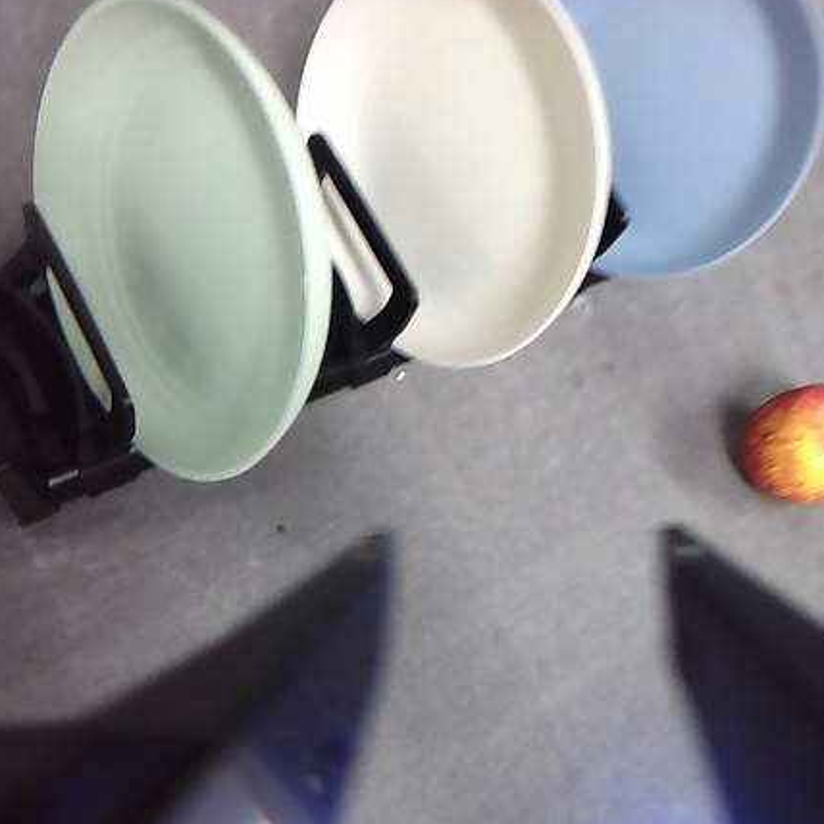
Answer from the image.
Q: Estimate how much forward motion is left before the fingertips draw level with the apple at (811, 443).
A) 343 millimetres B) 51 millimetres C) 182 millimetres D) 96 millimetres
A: A
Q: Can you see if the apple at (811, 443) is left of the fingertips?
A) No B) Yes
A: A
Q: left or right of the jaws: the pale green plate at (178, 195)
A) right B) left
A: B
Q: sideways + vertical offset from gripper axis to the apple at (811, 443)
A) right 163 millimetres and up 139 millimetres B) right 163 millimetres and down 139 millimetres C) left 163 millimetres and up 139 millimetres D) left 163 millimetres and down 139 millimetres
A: B
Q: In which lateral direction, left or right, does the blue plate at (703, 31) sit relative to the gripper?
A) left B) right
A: B
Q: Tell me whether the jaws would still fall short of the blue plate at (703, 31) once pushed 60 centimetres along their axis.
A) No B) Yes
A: A
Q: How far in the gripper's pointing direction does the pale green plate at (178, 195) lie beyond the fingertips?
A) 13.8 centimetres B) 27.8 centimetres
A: B
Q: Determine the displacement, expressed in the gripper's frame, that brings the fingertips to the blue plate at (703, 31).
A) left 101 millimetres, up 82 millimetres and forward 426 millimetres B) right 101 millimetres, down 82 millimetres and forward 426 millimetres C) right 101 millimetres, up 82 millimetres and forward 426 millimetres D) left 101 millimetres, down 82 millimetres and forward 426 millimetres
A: C
